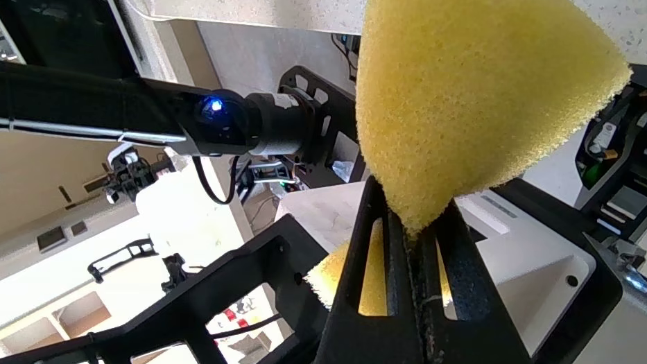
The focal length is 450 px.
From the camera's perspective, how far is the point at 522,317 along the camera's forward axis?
0.390 metres

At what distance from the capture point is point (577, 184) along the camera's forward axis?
3.363ft

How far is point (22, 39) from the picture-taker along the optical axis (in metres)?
1.243

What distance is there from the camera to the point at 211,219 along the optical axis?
1.724 meters

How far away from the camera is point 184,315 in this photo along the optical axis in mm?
290

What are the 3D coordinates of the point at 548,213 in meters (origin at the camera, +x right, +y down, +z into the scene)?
(0.240, 0.033, 0.451)

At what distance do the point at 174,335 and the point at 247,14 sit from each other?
55.0 cm

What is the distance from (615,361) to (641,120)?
29.01 inches

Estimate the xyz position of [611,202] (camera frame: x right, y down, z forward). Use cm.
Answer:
(59.0, 4.2, 85.3)

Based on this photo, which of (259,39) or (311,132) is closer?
(311,132)

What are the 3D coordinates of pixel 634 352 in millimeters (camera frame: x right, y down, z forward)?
(263, 144, 345)

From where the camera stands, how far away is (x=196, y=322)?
298mm

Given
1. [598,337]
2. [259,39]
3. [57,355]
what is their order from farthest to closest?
[259,39], [598,337], [57,355]

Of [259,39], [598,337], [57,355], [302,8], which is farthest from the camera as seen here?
[259,39]

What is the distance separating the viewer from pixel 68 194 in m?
3.243

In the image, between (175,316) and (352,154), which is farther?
(352,154)

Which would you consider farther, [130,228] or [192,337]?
[130,228]

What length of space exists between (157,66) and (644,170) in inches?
48.90

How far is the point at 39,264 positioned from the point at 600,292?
3.408 metres

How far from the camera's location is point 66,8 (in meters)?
1.299

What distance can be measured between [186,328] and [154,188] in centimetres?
157.2

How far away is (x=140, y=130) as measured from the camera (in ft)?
1.661

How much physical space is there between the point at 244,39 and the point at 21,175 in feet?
5.600
